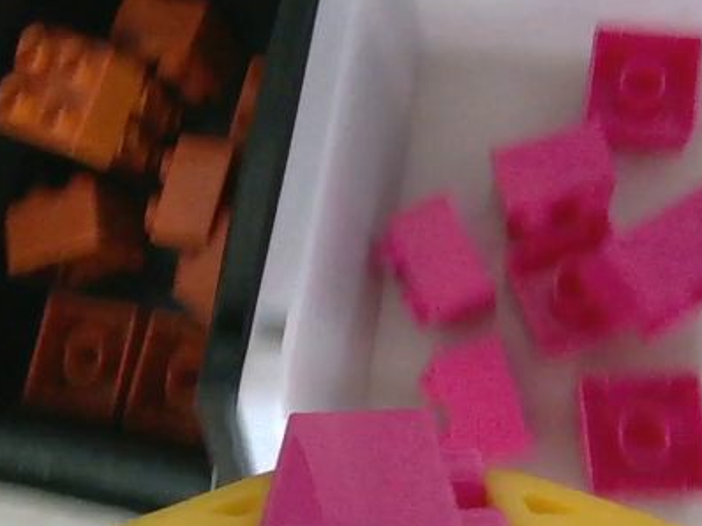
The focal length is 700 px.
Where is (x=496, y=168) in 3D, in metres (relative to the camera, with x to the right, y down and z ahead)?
(0.042, -0.027, 0.196)

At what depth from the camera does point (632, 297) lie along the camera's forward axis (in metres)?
0.162

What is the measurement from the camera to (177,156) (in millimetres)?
219

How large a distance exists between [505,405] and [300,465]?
0.382 ft

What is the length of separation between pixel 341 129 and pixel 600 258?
7.1 cm

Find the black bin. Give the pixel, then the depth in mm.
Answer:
[32, 445], 198 mm

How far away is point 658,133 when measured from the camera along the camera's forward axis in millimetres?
197

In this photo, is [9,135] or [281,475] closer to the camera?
[281,475]

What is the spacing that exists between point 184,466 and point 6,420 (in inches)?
2.28

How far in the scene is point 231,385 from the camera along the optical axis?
0.494ft

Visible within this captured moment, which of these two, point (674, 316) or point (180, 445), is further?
point (180, 445)

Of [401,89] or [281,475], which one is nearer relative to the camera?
[281,475]

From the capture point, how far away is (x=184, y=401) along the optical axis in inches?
8.26

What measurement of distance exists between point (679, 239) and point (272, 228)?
3.75 inches

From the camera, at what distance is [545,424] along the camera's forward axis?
20.5 cm

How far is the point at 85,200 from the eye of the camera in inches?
8.78

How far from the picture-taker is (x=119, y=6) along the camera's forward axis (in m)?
0.246

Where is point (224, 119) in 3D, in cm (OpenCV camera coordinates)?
(-4.6, -5.2, 25.3)
